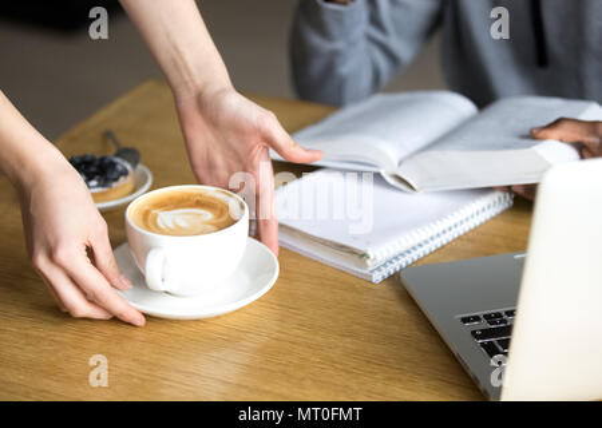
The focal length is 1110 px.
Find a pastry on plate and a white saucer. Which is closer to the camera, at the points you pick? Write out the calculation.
Pastry on plate: pixel (105, 175), depth: about 125.9 cm
White saucer: pixel (205, 304), depth: about 104.3 cm
Comparison: 104.3 < 125.9
Closer: white saucer
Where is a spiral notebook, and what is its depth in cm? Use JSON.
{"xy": [376, 220], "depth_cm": 119.5}
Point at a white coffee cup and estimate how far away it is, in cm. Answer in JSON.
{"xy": [189, 250], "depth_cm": 101.0}
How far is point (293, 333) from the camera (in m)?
1.043
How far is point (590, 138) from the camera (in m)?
1.242
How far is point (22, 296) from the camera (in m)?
1.092
